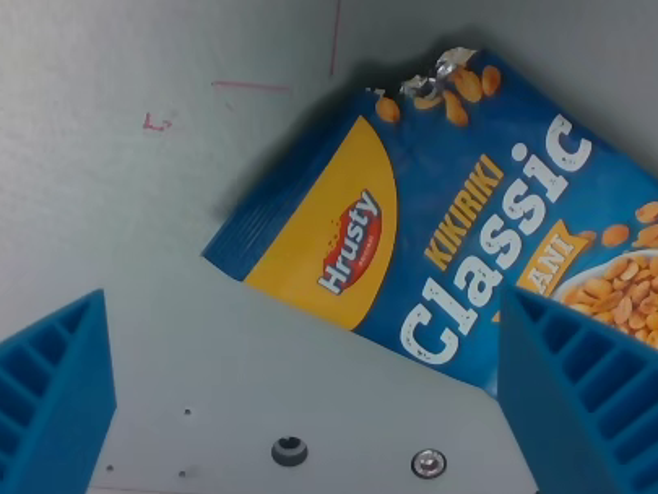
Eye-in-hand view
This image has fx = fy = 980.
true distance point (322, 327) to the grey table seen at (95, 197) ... 0.13 m
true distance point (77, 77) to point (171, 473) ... 0.21 m
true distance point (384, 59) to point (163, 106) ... 0.10 m
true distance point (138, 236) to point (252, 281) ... 0.06 m
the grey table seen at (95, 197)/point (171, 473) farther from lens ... point (171, 473)
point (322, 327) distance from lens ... 0.48 m
